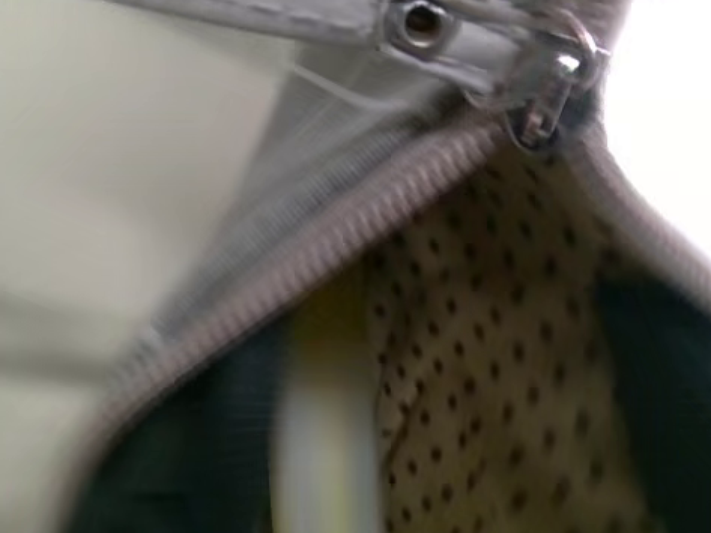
the highlighter located at [331, 476] observed depth - 10.1 centimetres
nearest pick (pixel [596, 427], pixel [596, 6]) - pixel [596, 6]
sensor-to-pixel [36, 344] distance - 15.7 centimetres
camera-to-pixel [555, 334] distance - 9.7 centimetres
pixel [690, 271] camera distance - 6.9 centimetres
range to pixel [274, 11] - 6.3 centimetres
